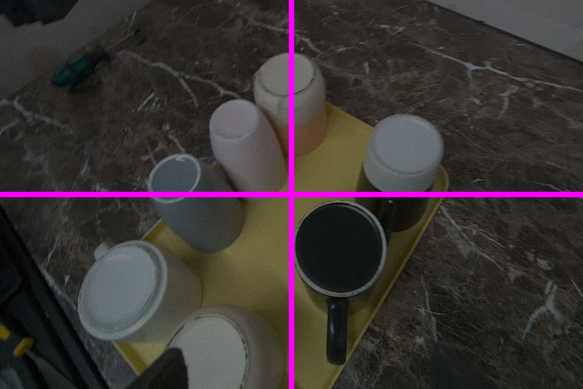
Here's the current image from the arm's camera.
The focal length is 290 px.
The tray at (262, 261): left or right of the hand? Left
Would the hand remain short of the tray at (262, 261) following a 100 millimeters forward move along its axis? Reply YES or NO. YES
